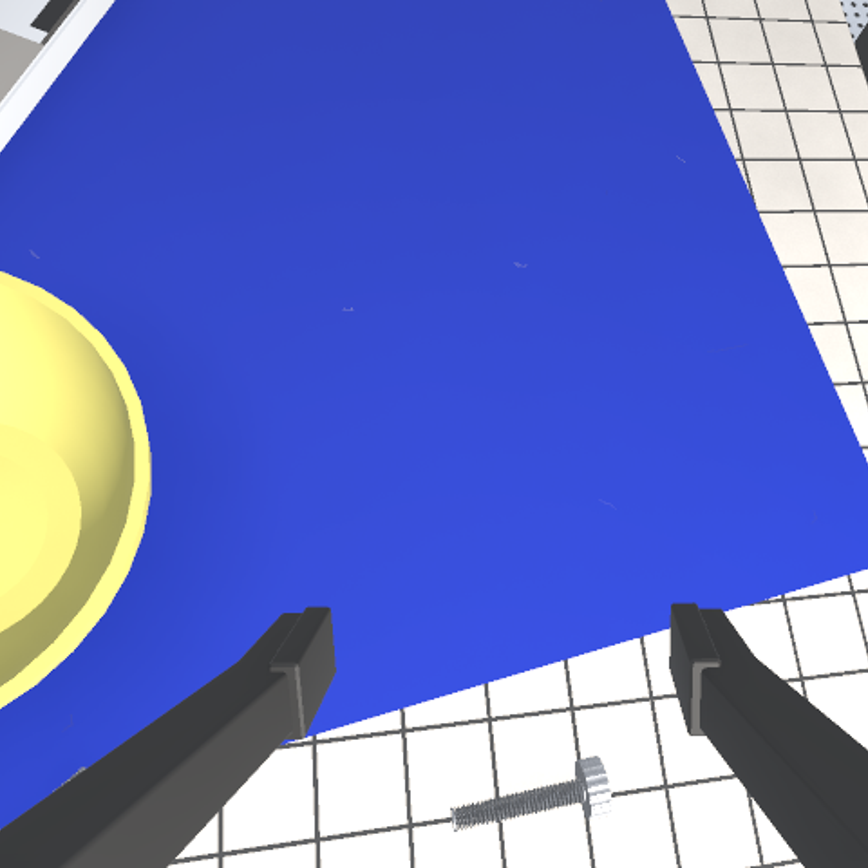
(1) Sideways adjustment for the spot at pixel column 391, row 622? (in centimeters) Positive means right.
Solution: -3.3
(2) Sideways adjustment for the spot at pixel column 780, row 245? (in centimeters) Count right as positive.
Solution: 9.1
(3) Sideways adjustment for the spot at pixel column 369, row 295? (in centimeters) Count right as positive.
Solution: -4.6
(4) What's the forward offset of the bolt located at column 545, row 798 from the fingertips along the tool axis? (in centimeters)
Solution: 3.0
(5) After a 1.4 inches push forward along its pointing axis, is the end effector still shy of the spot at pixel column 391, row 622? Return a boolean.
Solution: True
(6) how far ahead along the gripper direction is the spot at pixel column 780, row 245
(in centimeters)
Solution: 14.9
